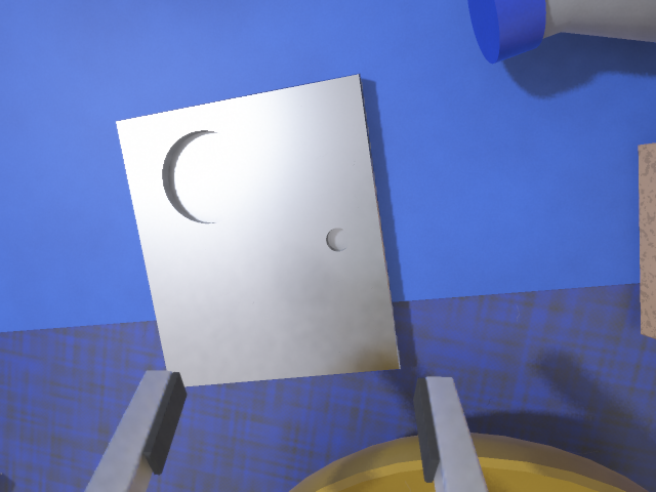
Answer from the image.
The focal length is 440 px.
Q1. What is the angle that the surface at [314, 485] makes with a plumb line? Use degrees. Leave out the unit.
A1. 4

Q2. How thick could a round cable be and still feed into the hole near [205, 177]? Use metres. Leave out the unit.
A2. 0.038

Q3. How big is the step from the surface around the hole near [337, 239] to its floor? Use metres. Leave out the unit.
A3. 0.005

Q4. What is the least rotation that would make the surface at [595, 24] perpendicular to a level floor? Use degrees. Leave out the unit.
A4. 13

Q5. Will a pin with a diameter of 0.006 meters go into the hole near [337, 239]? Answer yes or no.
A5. Yes.

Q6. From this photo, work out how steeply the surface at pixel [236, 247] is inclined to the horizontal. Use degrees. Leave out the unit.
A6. 0

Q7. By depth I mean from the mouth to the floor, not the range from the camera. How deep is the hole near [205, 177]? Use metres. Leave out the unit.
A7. 0.005

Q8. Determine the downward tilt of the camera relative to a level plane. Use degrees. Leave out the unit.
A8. 78

